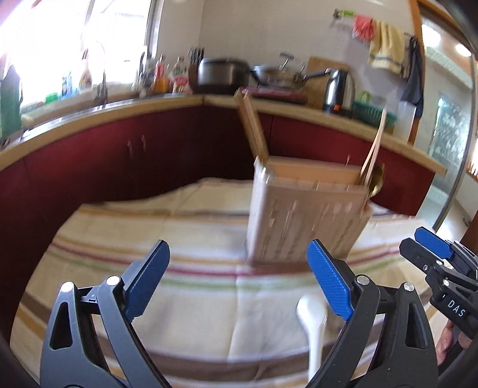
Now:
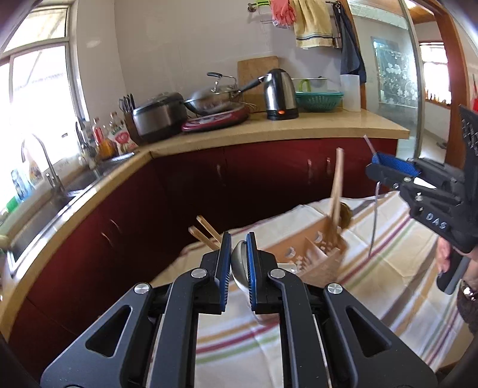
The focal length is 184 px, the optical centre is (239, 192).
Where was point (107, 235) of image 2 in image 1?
[131, 147]
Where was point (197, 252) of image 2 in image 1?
[211, 188]
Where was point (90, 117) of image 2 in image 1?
[157, 56]
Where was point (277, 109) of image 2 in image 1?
[334, 104]
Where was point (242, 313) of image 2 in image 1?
[234, 249]
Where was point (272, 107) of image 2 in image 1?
[329, 102]
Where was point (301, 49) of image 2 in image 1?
[370, 68]
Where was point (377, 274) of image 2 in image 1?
[388, 273]
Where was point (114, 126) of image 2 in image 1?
[178, 69]
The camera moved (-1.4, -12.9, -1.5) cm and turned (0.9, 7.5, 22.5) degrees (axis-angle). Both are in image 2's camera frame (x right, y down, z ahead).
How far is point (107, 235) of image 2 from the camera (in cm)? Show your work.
In image 1: (131, 147)
Lens distortion: too large to triangulate
Estimated depth ≈ 49.9 cm
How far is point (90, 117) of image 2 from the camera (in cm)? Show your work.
In image 1: (157, 56)
Lens distortion: too large to triangulate
Estimated depth ≈ 86.5 cm
